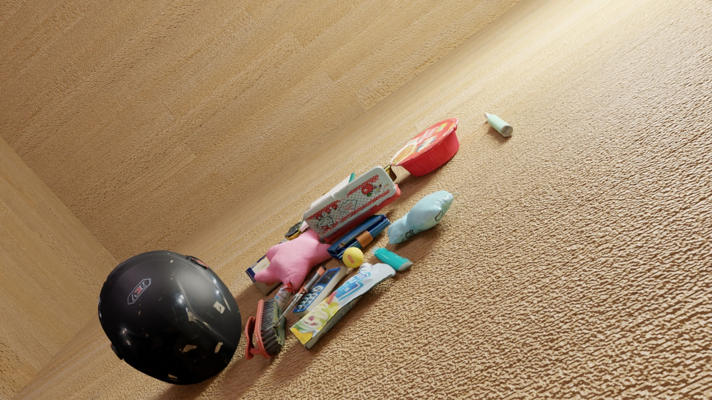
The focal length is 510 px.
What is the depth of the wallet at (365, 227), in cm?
107.9
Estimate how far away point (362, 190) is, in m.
1.320
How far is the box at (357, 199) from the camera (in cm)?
110.5
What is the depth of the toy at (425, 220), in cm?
93.3
